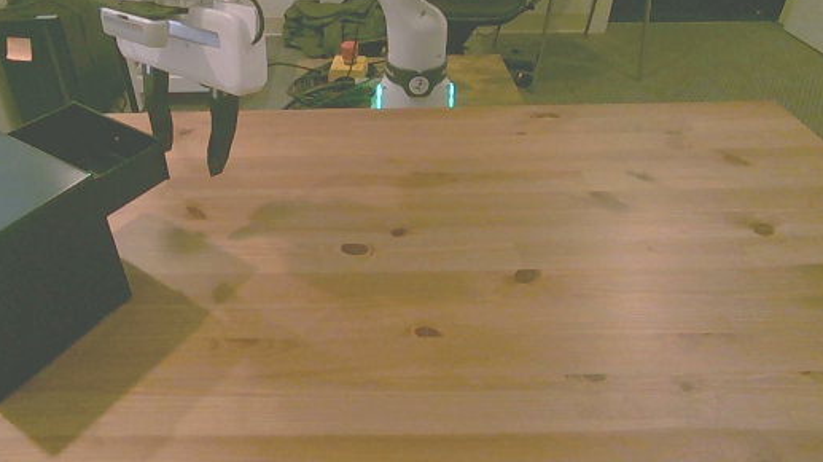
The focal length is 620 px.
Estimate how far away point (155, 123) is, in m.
0.672
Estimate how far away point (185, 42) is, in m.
0.591
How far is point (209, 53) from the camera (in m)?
0.573
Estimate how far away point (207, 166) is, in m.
0.630
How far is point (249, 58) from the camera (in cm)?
55.3
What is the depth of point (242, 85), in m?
0.558
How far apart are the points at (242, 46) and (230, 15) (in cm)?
3.0
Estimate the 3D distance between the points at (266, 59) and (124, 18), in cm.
18.0
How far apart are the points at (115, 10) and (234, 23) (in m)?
0.176
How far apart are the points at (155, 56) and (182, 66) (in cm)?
4.4
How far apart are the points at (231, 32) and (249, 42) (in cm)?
1.7
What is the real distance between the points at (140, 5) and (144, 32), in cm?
2.8
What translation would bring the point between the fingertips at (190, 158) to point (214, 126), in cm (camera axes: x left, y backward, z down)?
-3.6, 5.9, -3.1
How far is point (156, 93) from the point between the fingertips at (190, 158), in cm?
7.7
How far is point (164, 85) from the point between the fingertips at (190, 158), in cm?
8.3
